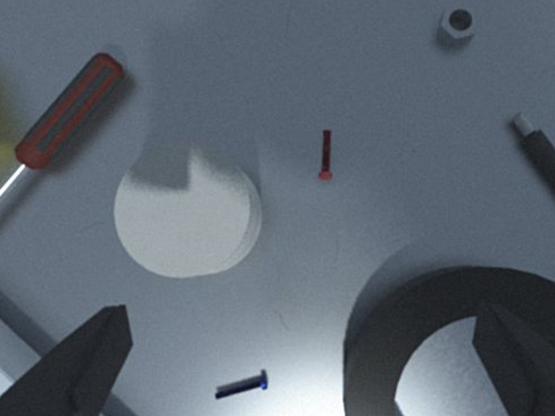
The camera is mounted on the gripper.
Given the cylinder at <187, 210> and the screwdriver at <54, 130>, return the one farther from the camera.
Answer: My answer is the screwdriver.
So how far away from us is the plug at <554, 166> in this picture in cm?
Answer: Roughly 19.2 cm from the viewpoint.
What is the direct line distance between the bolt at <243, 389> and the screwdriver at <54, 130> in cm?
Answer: About 14.3 cm, straight-line.
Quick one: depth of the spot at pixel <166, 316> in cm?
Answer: Estimated at 21.1 cm.
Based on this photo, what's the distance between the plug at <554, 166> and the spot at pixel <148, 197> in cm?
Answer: I'd say 17.1 cm.
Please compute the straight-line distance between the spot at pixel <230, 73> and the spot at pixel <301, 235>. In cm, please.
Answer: roughly 8.5 cm
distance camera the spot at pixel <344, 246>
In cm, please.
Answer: 20.6 cm, roughly.
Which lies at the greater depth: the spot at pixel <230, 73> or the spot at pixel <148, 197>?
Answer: It would be the spot at pixel <230, 73>.
